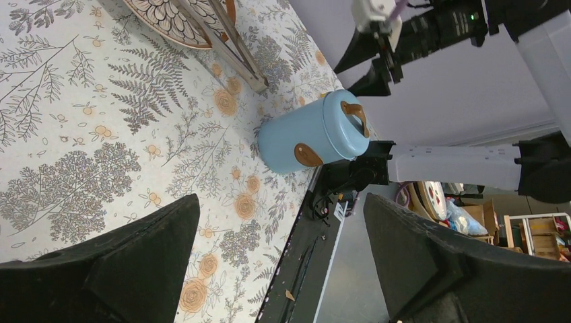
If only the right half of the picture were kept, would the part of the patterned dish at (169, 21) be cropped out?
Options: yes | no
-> yes
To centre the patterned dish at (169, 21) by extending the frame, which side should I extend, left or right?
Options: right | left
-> left
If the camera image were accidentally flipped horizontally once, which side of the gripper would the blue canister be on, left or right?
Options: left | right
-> left
